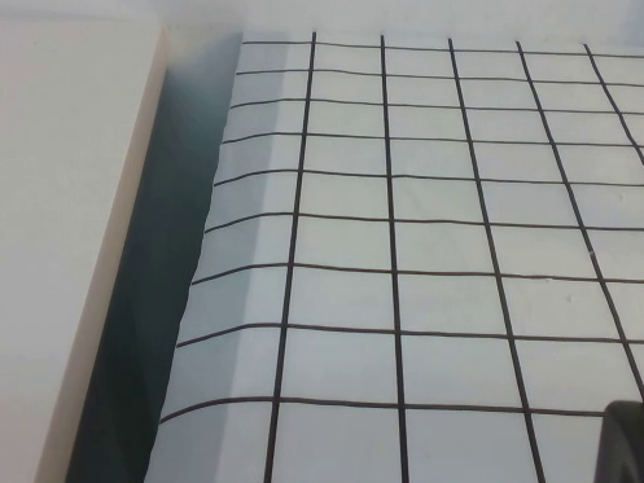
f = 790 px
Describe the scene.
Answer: A white surface with a grid of dark lines fills most of the view, curving down along its left edge. A plain pale panel with a beige edge lies to the left, across a dark gap. Part of a dark object, likely a gripper finger, shows at the lower right.
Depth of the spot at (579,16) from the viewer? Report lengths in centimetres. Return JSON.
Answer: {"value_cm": 62.6}
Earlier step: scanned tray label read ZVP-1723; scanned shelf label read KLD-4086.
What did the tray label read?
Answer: ZVP-1723
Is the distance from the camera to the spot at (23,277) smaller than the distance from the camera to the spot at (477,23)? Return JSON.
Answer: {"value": true}
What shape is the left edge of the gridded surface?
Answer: It is rounded, curving downward toward the gap.
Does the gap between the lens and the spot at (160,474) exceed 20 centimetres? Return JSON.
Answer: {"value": true}
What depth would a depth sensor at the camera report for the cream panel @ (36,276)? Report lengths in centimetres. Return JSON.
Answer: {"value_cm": 39.6}
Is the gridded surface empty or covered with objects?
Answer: The visible part of the gridded surface is empty.
